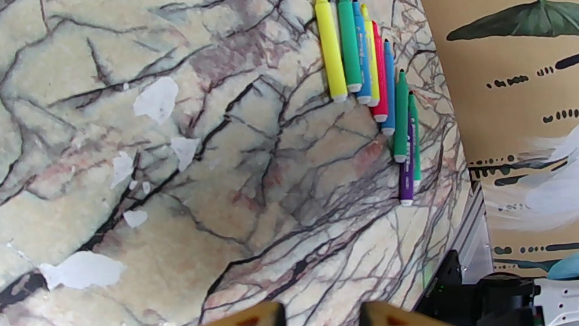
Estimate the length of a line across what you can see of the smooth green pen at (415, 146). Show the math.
Actual size ≈ 12.1 cm
Endpoints: (412, 92), (418, 185)
Size in pixels = √((418 - 412)² + (185 - 92)²) = 93 px
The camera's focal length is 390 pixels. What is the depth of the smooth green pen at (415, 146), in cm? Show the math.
Depth = focal length × actual size / size in pixels = 390 × 12.1 / 93 = 50.7 cm
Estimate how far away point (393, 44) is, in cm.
49.7
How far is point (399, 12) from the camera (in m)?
0.534
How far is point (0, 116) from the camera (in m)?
0.143
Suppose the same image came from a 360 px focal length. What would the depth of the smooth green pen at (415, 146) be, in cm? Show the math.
Depth = focal length × actual size / size in pixels = 360 × 12.1 / 93 = 46.8 cm
